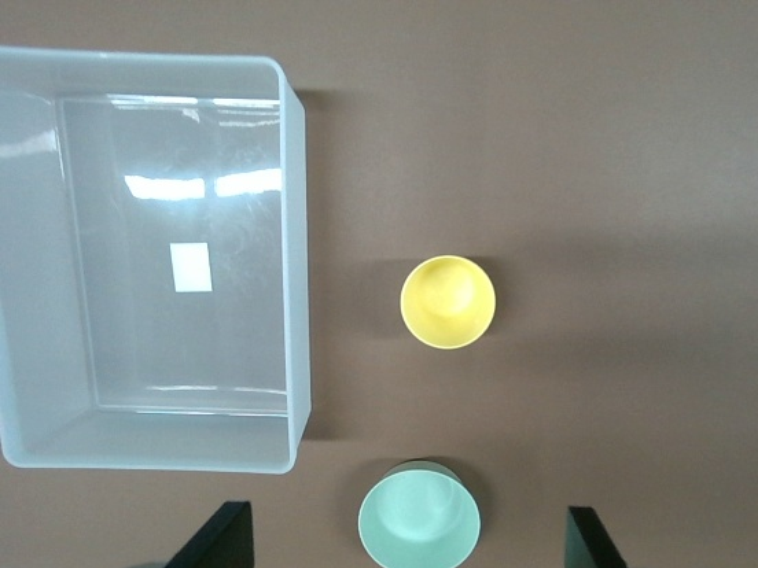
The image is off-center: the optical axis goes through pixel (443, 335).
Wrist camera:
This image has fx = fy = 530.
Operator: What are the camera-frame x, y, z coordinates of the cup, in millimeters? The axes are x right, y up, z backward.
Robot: (2, 33, -513)
